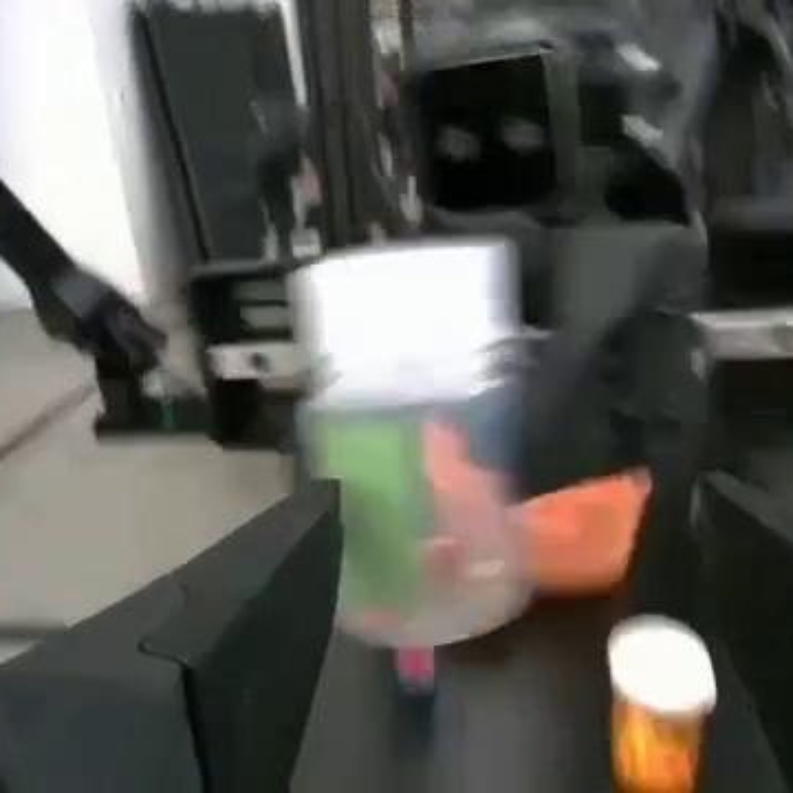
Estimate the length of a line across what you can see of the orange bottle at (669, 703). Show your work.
Physical span ≈ 4.4 cm
Opposite edges: (611, 703), (714, 703)
Span in pixels = 714 − 611 = 103 px
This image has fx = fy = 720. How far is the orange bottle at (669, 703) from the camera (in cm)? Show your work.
Distance from the camera = focal length × physical span / span in pixels = 720 × 4.4 / 103 = 30.8 cm
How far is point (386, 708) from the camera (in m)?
0.39
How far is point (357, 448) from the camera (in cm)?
10.1
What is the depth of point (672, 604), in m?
0.45
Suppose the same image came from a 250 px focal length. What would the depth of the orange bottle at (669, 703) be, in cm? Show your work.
Distance from the camera = focal length × physical span / span in pixels = 250 × 4.4 / 103 = 10.7 cm
